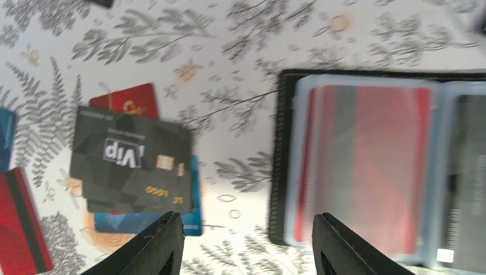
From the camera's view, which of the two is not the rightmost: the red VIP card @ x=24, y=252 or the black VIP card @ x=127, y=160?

the red VIP card

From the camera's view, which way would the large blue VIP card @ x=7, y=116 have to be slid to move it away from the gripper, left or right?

left

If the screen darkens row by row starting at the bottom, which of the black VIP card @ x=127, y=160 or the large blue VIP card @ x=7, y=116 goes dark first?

the black VIP card

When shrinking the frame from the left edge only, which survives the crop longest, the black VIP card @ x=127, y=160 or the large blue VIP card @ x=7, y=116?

the black VIP card

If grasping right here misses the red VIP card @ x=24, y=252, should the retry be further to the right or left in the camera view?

left

